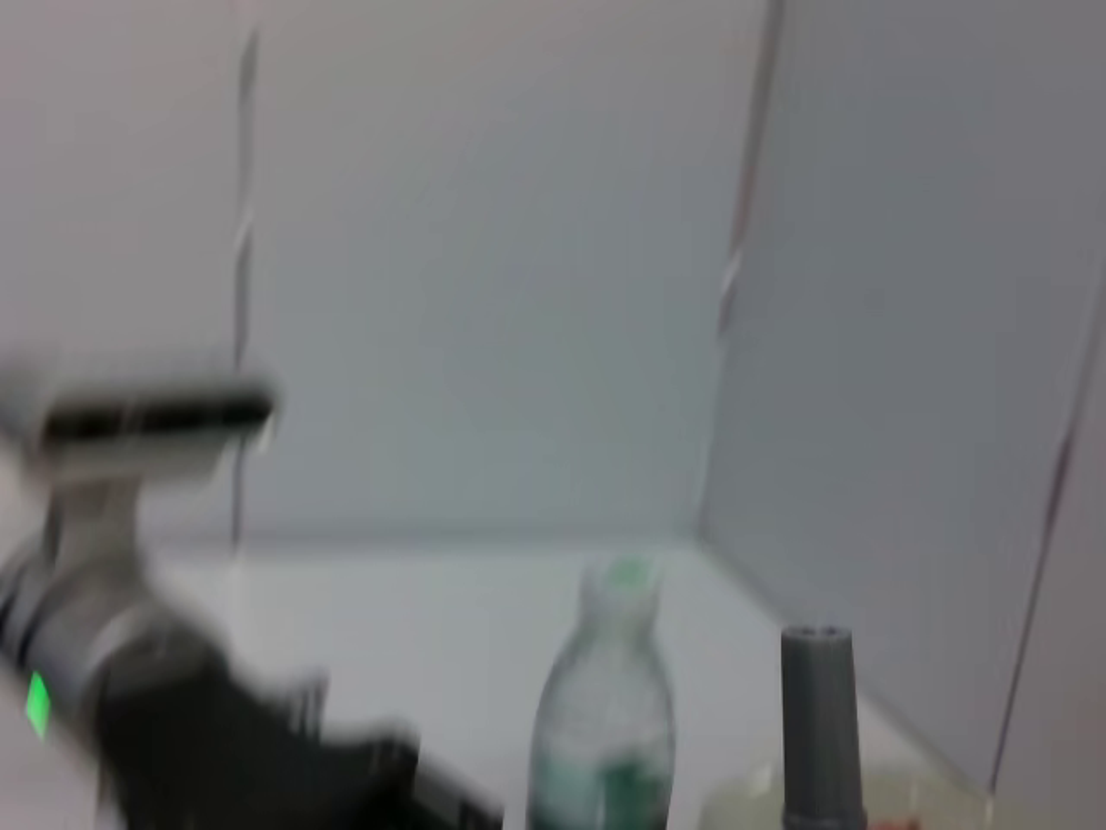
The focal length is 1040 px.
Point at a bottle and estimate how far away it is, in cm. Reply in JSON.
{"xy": [605, 734], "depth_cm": 40.5}
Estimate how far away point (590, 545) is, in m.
0.874
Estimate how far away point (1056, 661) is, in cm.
54.7
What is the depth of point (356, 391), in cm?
82.1
